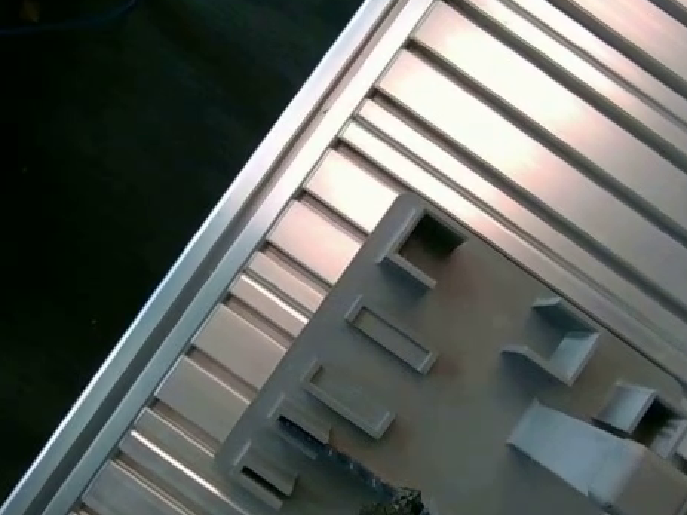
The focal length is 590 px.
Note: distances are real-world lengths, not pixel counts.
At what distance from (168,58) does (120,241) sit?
1.263 feet

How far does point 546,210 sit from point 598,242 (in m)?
0.039

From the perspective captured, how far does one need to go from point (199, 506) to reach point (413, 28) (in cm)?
33.1

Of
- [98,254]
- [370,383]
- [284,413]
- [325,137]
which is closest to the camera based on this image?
[284,413]

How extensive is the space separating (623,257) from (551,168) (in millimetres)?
73

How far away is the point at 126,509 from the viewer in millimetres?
354

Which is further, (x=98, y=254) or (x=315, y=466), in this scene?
(x=98, y=254)

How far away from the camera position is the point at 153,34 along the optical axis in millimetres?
1233

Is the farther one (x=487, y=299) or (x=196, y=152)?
(x=196, y=152)

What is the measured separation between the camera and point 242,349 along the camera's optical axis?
36.5 centimetres

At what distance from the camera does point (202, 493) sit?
1.163ft

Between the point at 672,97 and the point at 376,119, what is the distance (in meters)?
0.191

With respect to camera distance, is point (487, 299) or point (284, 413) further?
point (487, 299)

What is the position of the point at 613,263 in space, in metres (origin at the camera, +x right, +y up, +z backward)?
(0.171, -0.004, -0.371)

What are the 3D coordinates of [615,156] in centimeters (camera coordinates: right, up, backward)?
(17.3, 6.4, -37.7)

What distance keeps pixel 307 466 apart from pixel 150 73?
3.512 ft

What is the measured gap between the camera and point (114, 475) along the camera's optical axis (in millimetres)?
356

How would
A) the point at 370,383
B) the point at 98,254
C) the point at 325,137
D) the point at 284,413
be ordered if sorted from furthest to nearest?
1. the point at 98,254
2. the point at 325,137
3. the point at 370,383
4. the point at 284,413

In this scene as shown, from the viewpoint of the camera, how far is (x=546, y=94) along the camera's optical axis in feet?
1.249

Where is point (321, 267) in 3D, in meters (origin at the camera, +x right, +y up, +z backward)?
(-0.014, -0.007, -0.369)

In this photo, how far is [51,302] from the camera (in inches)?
45.81

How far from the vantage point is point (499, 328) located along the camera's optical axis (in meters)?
0.360

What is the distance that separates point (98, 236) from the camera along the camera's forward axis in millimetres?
1178
